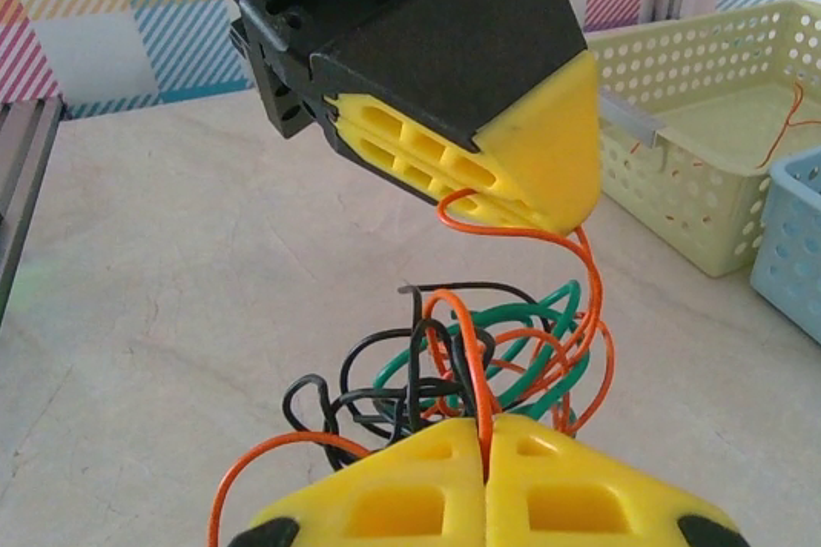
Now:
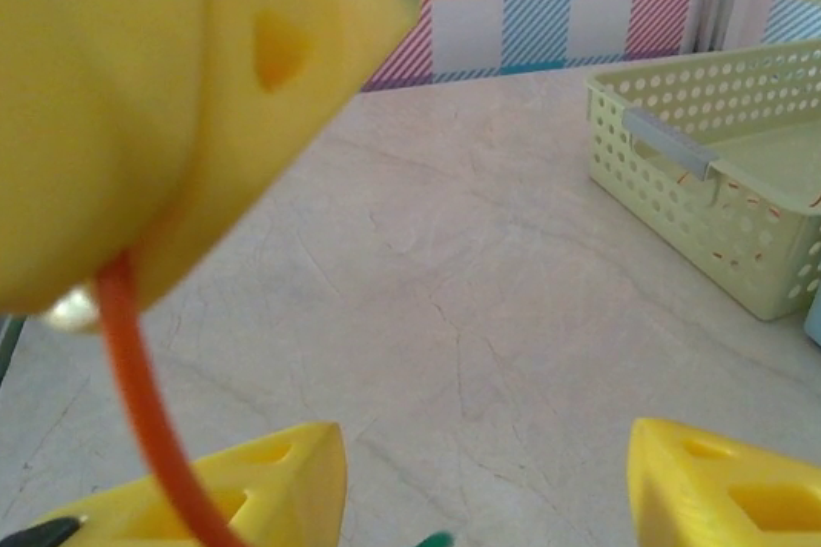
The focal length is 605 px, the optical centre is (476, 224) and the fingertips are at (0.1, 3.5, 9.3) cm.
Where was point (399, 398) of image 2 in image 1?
[370, 368]
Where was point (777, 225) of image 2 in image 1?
[720, 186]
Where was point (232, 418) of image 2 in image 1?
[214, 397]
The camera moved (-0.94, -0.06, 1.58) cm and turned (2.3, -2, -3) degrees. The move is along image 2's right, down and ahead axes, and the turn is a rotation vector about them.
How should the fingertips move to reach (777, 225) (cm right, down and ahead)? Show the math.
Same point in image 1: (720, 186)
Lens distortion: small
With the camera's turn undone = (720, 186) rotated by (-2.3, 2, 3) degrees = (746, 223)
Parallax in x = 746 - 777 = -31 px
Pixels from centre = 746 - 476 = 270 px
Depth = (focal length * move right - pixels from centre * move ahead) / parallax = (605 * (-0.94) - 270 * 1.58) / (-31) = (-568.7 - 426.6) / (-31) = -995.3 / (-31) = 32.1 cm
Right of the camera = (x - centre x) * depth / focal length = (777 - 476) * 32.1 / 605 = 16.0 cm
Down from the camera = (y - centre y) * depth / focal length = (225 - 224) * 32.1 / 605 = 0.1 cm
Offset = (right, down, depth) - fingertips = (16.0, 0.1, 32.1) - (0.1, 3.5, 9.3) = (15.9, -3.4, 22.8) cm
Would closing now pinch that exact spot? no
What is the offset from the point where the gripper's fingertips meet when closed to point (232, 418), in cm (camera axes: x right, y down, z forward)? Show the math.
Same point in image 1: (214, 397)
Lens distortion: small
With the camera's turn undone = (214, 397) rotated by (-2.3, 2, 3) degrees = (227, 407)
Parallax in y = 407 - 418 = -11 px
Pixels from centre = 407 - 224 = 183 px
Depth = (focal length * move down - pixels from centre * move ahead) / parallax = (605 * (-0.06) - 183 * 1.58) / (-11) = (-36.3 - 289.14) / (-11) = -325.44 / (-11) = 29.6 cm
Right of the camera = (x - centre x) * depth / focal length = (232 - 476) * 29.6 / 605 = -11.9 cm
Down from the camera = (y - centre y) * depth / focal length = (418 - 224) * 29.6 / 605 = 9.5 cm
Offset = (right, down, depth) - fingertips = (-11.9, 9.5, 29.6) - (0.1, 3.5, 9.3) = (-12.0, 6.0, 20.3) cm
Would closing now pinch that exact spot? no
